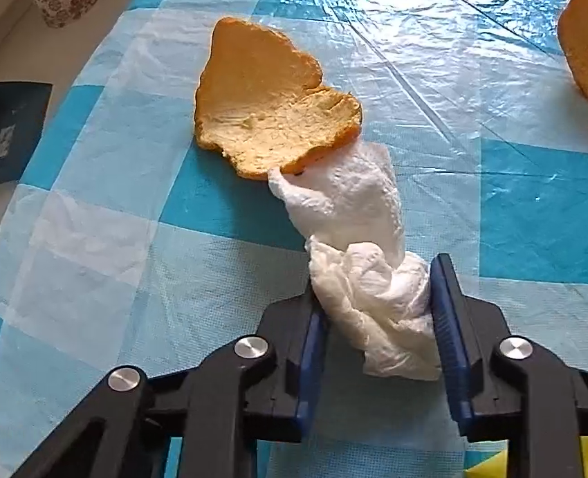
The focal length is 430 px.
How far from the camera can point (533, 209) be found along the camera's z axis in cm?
13.4

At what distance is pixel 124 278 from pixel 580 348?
154 mm

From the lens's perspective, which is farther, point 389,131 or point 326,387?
point 389,131

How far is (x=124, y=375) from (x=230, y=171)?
0.094 m

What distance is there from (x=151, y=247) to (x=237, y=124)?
0.056 meters

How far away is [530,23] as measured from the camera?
0.551ft

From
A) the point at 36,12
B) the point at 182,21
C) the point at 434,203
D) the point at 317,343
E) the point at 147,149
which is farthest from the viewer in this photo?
the point at 36,12

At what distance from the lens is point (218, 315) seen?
13.5 cm

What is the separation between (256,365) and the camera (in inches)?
3.20

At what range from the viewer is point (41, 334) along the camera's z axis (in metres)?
0.136

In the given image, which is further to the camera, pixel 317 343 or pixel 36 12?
pixel 36 12

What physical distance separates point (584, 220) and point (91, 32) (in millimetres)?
1067

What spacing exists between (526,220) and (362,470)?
9.9cm

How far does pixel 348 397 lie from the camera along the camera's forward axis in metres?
0.120

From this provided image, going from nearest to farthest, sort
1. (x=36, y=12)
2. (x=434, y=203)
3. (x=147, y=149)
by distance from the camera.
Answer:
(x=434, y=203) < (x=147, y=149) < (x=36, y=12)

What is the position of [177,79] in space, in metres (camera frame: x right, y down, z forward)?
(-0.054, -0.068, 0.176)

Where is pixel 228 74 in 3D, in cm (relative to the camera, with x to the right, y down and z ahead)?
(-2.7, -6.2, 15.5)

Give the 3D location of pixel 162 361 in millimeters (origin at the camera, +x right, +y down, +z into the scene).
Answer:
(-43, 40, 130)

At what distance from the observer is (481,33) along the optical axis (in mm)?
168

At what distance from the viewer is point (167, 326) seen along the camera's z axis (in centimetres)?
13.4

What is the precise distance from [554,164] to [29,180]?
220mm

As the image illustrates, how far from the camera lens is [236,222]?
0.480ft

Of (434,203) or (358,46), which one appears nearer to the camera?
(434,203)
